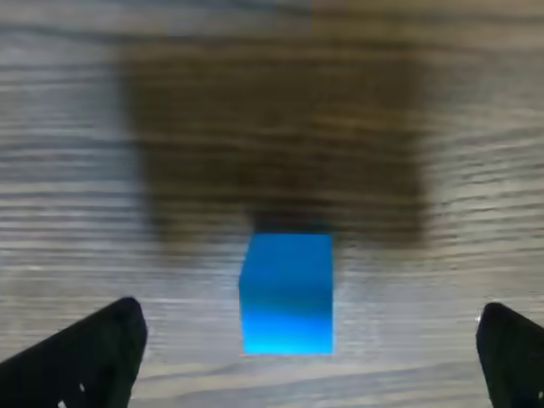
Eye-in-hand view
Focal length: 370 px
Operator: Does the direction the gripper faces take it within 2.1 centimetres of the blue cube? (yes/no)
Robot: yes
